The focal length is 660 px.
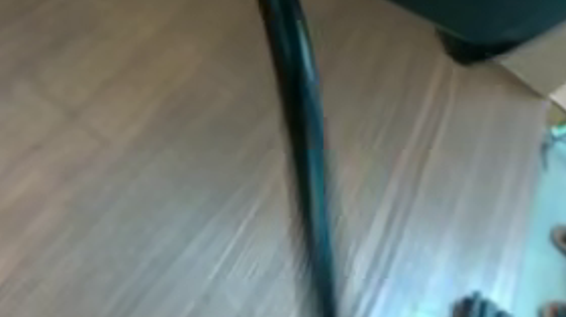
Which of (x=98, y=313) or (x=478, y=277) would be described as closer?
(x=98, y=313)

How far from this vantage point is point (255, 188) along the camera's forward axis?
1.959 ft

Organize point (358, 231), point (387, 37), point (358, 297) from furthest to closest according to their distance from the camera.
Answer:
point (387, 37) → point (358, 231) → point (358, 297)

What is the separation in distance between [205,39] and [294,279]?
260 millimetres

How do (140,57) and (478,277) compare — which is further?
(478,277)

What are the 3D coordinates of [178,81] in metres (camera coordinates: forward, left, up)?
(0.622, 0.097, 0.073)

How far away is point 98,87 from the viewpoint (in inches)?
22.74

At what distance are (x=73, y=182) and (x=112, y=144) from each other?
0.049m

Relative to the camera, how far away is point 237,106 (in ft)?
2.091

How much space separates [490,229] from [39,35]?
1.618ft

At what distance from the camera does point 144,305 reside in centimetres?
49.8

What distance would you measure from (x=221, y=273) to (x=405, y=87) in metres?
0.349

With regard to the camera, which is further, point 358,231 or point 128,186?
point 358,231

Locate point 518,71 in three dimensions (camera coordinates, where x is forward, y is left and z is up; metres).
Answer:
(0.885, -0.327, 0.121)

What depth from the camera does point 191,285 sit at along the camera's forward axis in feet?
1.715

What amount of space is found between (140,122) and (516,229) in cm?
42.9

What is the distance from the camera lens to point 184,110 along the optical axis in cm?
60.8

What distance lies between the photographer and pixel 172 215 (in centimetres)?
54.8

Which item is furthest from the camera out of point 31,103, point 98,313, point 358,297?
point 358,297

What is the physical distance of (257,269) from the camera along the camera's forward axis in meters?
0.557

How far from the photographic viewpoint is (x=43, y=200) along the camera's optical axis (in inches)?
19.92

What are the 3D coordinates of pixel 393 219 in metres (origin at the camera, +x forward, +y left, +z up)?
(0.653, -0.111, -0.060)

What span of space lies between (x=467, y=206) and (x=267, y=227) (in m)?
0.252
